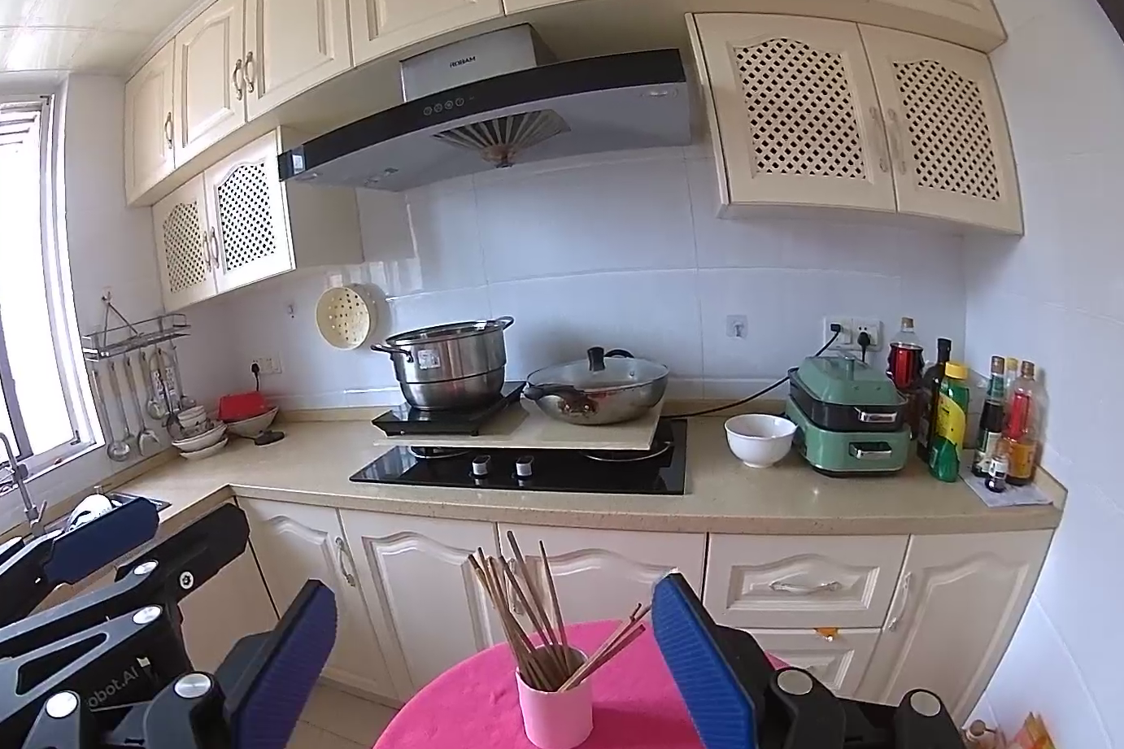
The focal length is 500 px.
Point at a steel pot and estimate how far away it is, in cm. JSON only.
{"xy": [606, 388], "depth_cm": 97.6}
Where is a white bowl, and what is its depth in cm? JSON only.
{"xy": [760, 439], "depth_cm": 87.6}
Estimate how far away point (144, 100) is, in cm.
110.7
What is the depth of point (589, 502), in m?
0.91
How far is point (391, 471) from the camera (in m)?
1.19
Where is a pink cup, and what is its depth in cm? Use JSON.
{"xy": [556, 718], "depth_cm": 47.9}
